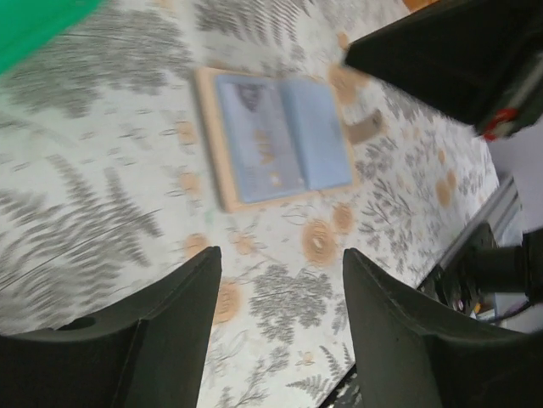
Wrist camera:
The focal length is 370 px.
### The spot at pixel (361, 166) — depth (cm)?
37.2 centimetres.

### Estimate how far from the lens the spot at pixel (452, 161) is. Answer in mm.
519 millimetres.

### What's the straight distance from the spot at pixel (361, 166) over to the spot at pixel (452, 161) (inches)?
8.9 inches.

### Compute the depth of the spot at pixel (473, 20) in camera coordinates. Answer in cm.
17.4 centimetres.

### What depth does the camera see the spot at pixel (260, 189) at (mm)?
271 millimetres.

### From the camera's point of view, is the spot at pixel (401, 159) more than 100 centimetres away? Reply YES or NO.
NO.

